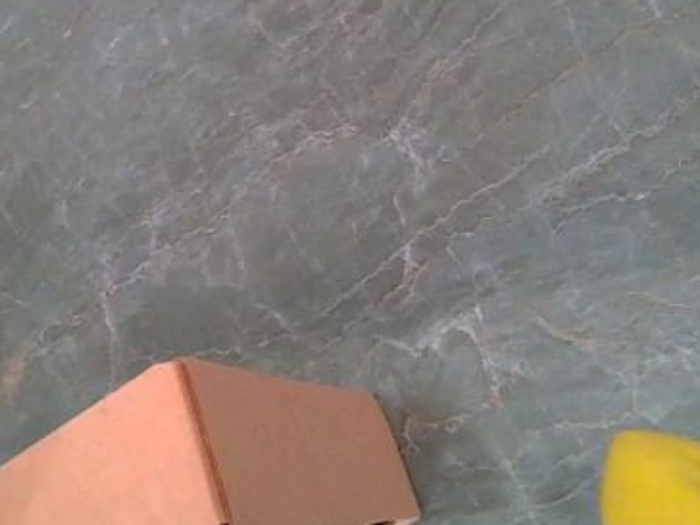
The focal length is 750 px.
The scene depth at the spot at 152,231 is 31.7 centimeters.
In the real scene, the spot at 152,231 and the spot at 497,316 are separated by 15.2 centimeters, point to point.
Of the two, the spot at 93,424 and the spot at 497,316, the one nearest the camera is the spot at 93,424.
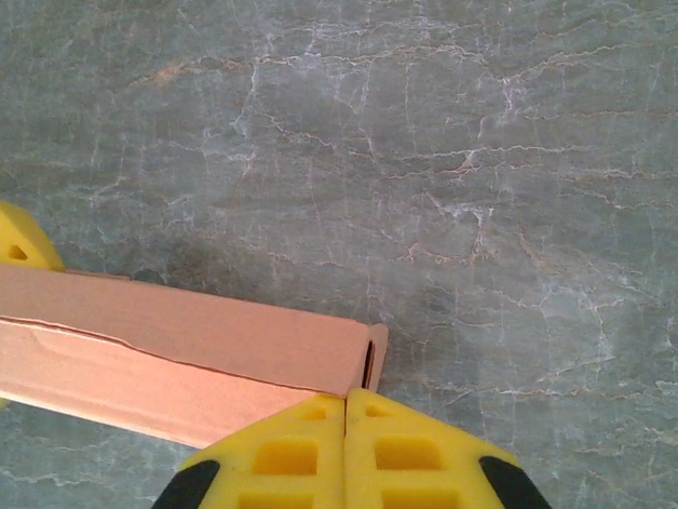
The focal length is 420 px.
The scene depth at the spot at 631,338 is 19.6 centimeters.
In the real scene, the spot at 638,149 and the spot at 93,444 are separated by 33.7 centimeters, point to point.
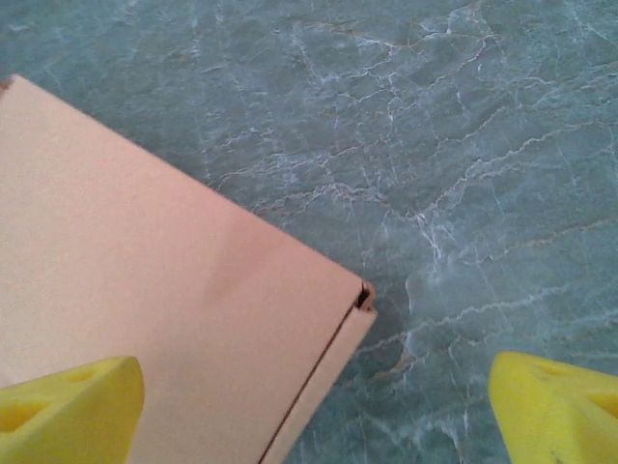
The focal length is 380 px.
The scene depth at the spot at 63,242 is 11.6 centimeters.
In the real scene, the spot at 211,223 and the spot at 63,242 are separated by 4.9 centimeters, point to point.
